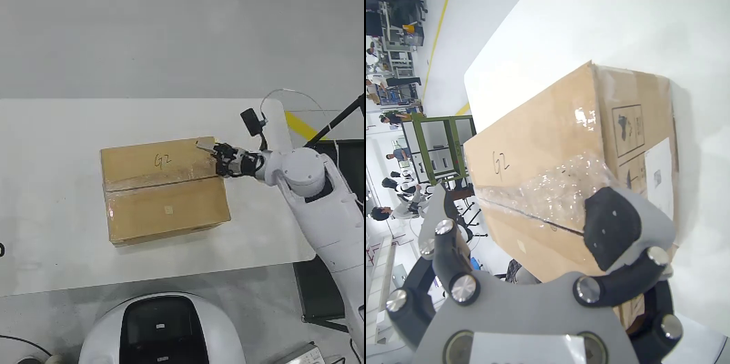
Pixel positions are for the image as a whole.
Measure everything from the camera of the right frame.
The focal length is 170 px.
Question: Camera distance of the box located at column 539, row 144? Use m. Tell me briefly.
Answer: Looks like 0.153m.

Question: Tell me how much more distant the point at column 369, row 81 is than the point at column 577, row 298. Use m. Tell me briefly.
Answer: Close to 3.490m.

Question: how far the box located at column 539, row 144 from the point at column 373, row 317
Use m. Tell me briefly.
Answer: roughly 7.437m

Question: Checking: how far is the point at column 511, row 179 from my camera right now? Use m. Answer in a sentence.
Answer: I'd estimate 0.213m.

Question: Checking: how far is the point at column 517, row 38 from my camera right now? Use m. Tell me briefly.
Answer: Close to 0.352m.

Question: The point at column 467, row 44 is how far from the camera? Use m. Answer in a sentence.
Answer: I'd estimate 1.838m.

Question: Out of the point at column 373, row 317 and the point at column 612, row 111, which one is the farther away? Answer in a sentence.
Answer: The farther one is the point at column 373, row 317.

